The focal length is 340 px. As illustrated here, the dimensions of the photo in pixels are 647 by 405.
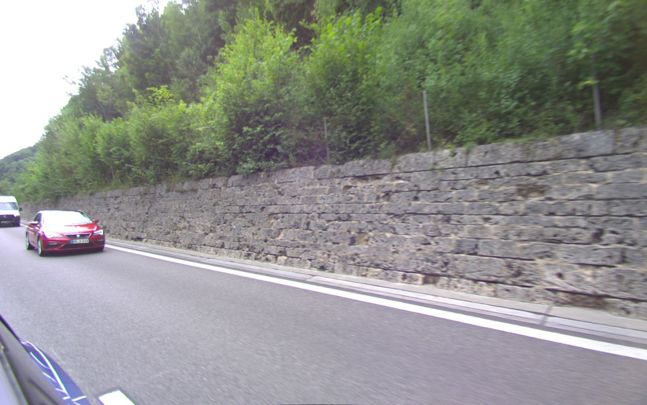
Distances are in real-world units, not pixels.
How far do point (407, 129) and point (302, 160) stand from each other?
2891 mm

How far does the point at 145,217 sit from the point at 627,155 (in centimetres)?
1475

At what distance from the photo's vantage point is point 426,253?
5749mm

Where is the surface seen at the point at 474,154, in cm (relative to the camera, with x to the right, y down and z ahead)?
(261, -76, 565)

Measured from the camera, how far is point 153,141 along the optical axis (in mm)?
13796

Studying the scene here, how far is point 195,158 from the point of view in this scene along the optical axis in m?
11.8

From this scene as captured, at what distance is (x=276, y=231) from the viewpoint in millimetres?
8400

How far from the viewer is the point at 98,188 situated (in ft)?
65.1

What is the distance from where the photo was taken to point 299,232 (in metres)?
7.84

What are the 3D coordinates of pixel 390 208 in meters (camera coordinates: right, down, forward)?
(1.38, 0.12, 6.44)

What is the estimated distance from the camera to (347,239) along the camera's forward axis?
6.91m

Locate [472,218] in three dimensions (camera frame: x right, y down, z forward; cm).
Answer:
(249, 27, 544)

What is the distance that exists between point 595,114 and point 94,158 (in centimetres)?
2199

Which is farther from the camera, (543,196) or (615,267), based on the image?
(543,196)

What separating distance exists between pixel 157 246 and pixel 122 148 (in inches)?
269

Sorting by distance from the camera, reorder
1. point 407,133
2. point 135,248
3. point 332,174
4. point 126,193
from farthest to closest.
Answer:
point 126,193, point 135,248, point 332,174, point 407,133

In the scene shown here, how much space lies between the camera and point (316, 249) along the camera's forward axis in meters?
7.42

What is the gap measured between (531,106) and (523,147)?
32.5 inches

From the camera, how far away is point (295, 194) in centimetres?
827

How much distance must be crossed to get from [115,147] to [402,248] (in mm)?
15865

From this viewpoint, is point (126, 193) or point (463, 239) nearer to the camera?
point (463, 239)

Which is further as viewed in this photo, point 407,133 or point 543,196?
point 407,133

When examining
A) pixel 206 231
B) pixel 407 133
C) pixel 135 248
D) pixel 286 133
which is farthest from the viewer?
pixel 135 248
